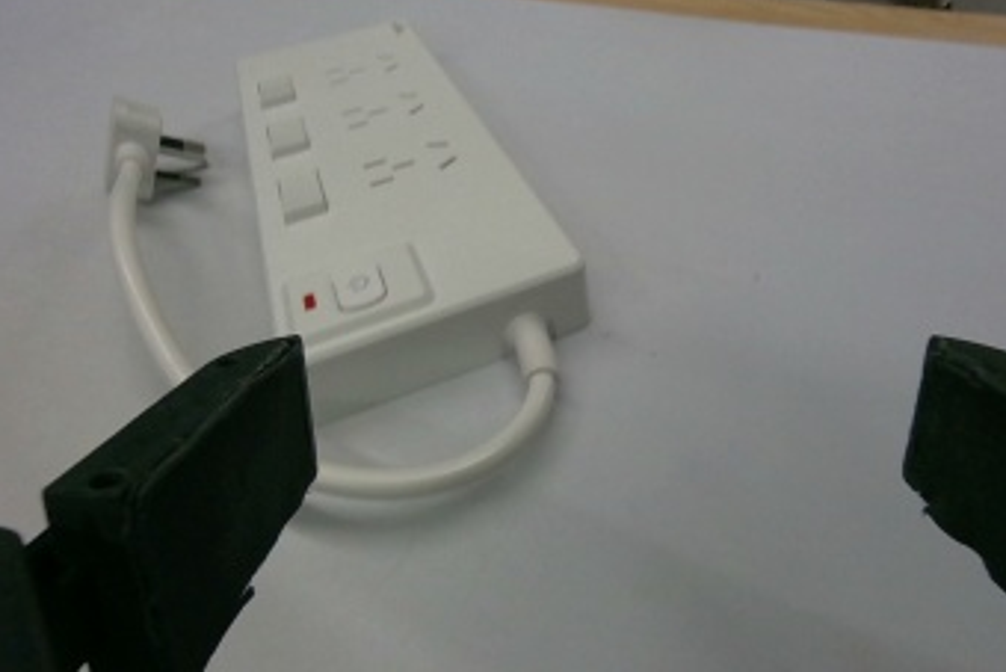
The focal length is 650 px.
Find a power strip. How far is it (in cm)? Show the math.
Position in the image: (418, 247)
Endpoints: (265, 247), (507, 160)
Span in the image = √((507 - 265)² + (247 - 160)²) = 257 px
True span ≈ 8.2 cm
Depth = focal length · true span / span in the image = 650 · 8.2 / 257 = 20.7 cm
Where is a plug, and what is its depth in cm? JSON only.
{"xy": [137, 143], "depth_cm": 24.4}
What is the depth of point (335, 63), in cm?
28.9
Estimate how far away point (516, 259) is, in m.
0.183
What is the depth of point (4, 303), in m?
0.228
